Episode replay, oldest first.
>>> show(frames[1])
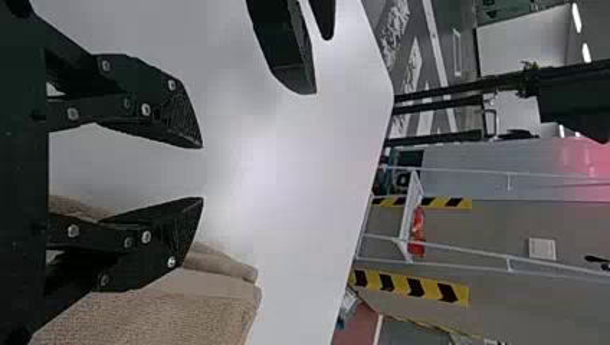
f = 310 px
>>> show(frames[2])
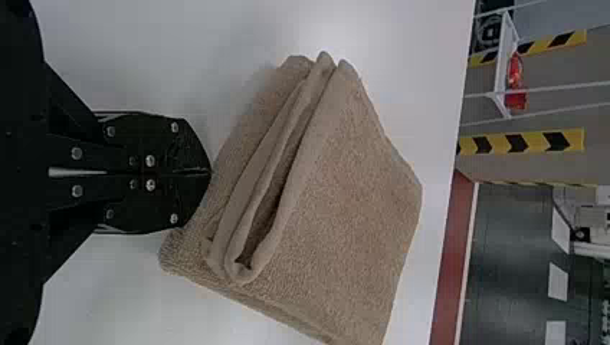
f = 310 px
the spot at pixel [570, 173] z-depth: 202 centimeters
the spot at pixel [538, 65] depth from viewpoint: 190 centimeters
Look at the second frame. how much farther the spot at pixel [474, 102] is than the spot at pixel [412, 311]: 171 centimeters
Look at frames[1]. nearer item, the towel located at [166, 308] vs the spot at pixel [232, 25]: the towel located at [166, 308]
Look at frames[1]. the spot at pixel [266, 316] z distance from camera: 35 centimeters
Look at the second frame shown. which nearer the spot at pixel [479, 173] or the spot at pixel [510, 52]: the spot at pixel [510, 52]
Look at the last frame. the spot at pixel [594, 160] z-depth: 178 centimeters
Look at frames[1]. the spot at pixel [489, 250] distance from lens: 189 centimeters
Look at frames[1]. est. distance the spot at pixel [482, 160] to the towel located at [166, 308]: 253 centimeters
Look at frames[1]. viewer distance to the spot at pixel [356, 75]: 57 centimeters
